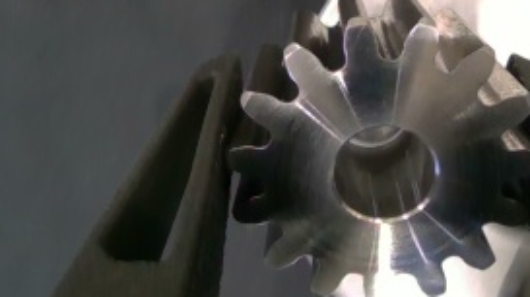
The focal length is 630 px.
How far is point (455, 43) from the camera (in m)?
0.101
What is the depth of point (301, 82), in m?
0.098
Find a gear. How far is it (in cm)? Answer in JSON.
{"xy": [393, 156], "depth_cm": 10.8}
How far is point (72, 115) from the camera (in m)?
0.160
